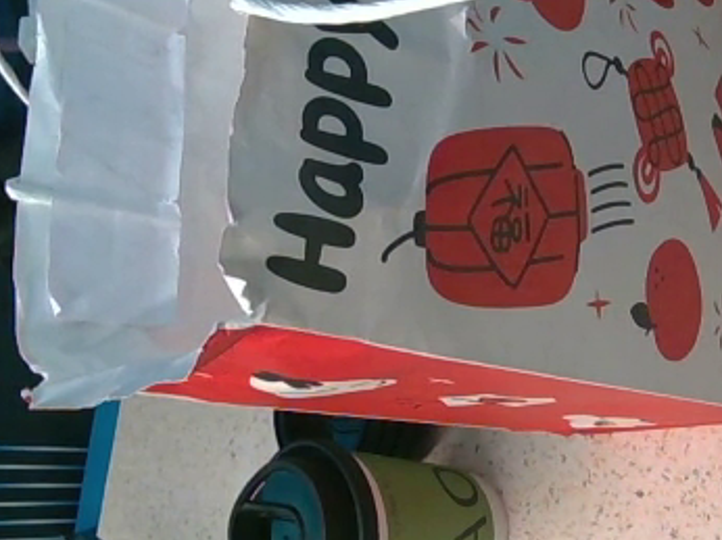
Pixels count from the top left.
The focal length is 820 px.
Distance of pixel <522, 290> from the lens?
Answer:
around 20.1 centimeters
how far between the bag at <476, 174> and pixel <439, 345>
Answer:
around 4.0 centimeters
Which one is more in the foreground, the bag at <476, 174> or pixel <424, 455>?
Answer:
the bag at <476, 174>
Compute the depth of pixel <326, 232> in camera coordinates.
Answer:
around 16.5 centimeters
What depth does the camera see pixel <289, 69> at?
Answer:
around 16.9 centimeters
